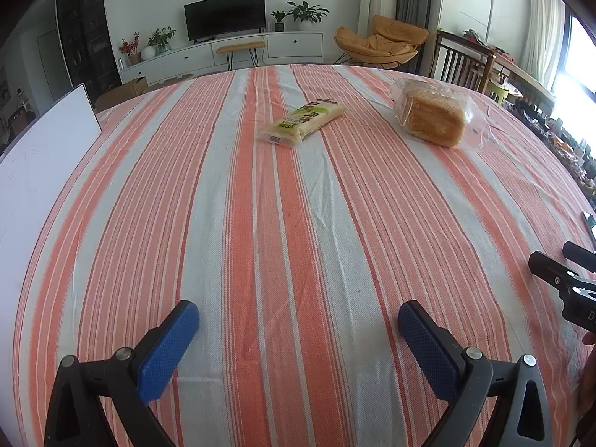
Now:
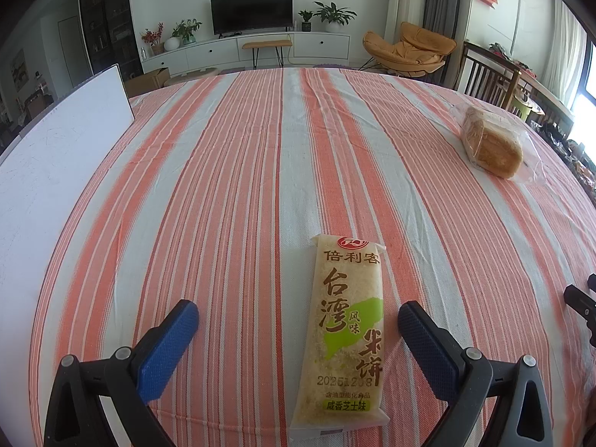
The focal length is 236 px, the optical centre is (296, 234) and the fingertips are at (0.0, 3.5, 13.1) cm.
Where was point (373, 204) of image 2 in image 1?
[279, 180]
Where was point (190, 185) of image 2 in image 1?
[133, 183]
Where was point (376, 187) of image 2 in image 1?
[287, 165]
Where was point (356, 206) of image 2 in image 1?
[262, 183]
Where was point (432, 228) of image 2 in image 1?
[340, 196]
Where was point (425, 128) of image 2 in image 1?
[361, 108]
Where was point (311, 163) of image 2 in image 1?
[231, 152]
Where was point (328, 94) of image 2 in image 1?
[268, 89]
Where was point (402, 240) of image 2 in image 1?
[302, 209]
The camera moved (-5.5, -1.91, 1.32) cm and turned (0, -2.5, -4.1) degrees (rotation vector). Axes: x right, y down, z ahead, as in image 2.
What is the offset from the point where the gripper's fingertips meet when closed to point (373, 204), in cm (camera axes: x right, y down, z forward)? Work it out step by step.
Match in image 1: (279, 180)
Lens distortion: small
Without the rotation = (279, 180) rotated by (0, 2.5, 4.1) degrees = (293, 179)
Disparity in x = 293 - 373 = -80 px
Pixels from centre = 293 - 296 = -3 px
Depth = (focal length * move right - pixels from centre * move ahead) / disparity = (236 * (-5.5) - (-3) * 1.32) / (-80) = (-1298 - (-3.96)) / (-80) = -1294.04 / (-80) = 16.2 cm
Right of the camera ≈ 5.5 cm
Down from the camera ≈ -2.2 cm
Offset = (right, down, depth) - fingertips = (5.5, -2.2, 16.2) - (0.0, 3.5, 13.1) = (5.5, -5.7, 3.1) cm
Between the fingers? no
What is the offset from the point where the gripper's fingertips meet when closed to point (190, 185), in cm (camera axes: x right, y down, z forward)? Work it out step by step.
Match in image 1: (133, 183)
Lens distortion: too large to triangulate
Depth by eye ≈ 16.8 cm
Right of the camera ≈ -8.3 cm
Down from the camera ≈ -3.9 cm
Offset = (right, down, depth) - fingertips = (-8.3, -3.9, 16.8) - (0.0, 3.5, 13.1) = (-8.3, -7.4, 3.7) cm
Between the fingers? no
